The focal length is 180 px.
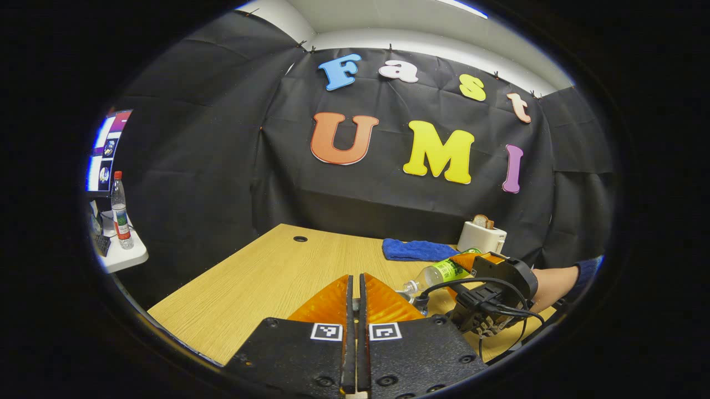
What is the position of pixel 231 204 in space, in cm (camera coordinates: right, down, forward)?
(-57.1, 0.6, 68.6)

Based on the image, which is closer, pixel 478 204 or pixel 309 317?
pixel 309 317

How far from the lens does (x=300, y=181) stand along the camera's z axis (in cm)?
78.9

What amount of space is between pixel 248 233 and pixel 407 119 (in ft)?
3.399

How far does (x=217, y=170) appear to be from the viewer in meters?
0.592

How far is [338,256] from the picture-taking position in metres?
0.536

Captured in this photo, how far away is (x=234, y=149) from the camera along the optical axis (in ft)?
2.128

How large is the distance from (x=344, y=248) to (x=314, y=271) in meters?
0.208

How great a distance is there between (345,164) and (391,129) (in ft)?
0.990

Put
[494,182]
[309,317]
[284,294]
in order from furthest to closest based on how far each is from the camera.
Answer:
[494,182] → [284,294] → [309,317]

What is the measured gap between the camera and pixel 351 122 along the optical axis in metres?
0.802

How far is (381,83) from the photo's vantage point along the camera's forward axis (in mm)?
790

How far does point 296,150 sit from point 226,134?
36.5 cm

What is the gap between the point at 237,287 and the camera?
26.6 centimetres

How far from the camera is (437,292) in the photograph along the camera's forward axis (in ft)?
1.183

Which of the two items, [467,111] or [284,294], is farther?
[467,111]

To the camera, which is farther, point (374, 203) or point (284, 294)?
point (374, 203)

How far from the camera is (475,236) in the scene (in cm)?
57.7

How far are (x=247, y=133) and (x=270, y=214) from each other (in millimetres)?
483

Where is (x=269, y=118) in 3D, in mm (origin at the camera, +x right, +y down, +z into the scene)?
(-448, -513, 768)

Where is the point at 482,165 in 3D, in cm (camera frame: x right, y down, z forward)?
(64.7, -21.6, 70.6)

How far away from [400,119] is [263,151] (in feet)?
2.331

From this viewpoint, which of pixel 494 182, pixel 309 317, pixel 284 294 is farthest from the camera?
pixel 494 182
